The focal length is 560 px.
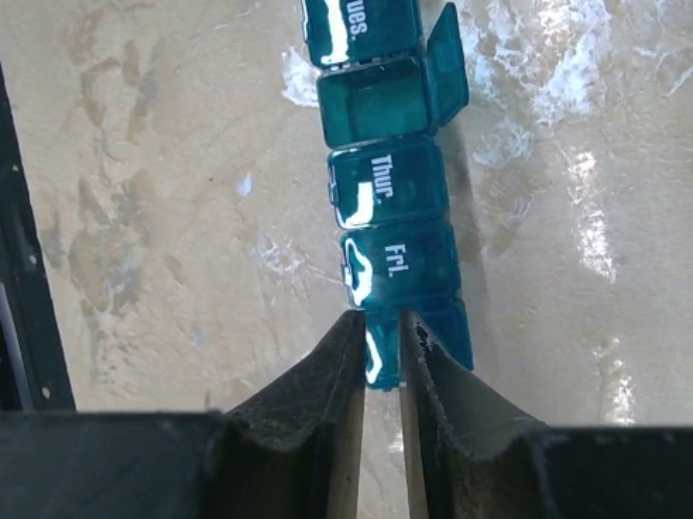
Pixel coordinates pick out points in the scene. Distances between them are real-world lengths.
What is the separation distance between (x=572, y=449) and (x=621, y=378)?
0.18 metres

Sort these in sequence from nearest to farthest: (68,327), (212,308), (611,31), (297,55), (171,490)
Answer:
(171,490)
(611,31)
(297,55)
(212,308)
(68,327)

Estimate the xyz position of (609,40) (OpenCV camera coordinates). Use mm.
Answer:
(91, -76, 185)

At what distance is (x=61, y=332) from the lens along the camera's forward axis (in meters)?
0.27

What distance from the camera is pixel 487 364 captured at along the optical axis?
209 mm

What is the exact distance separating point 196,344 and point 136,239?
54mm

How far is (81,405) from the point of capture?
10.56 inches

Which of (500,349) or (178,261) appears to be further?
(178,261)

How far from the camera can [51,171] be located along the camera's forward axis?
0.26m

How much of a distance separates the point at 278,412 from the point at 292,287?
150 mm

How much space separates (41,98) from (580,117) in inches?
9.06

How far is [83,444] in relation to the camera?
36 millimetres

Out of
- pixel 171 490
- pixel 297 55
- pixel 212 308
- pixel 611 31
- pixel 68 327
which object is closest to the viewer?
pixel 171 490

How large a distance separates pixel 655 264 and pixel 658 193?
25 mm

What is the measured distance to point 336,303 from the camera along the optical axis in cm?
22.5

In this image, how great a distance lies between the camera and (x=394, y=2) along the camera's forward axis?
18.3 cm

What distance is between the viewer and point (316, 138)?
220 millimetres

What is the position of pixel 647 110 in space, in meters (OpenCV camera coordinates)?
(0.104, -0.051, 0.184)

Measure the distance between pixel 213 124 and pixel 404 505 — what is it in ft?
0.57

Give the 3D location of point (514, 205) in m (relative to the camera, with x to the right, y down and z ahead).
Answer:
(0.062, -0.020, 0.200)

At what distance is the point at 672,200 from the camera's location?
18.4 centimetres

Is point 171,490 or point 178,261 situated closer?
point 171,490
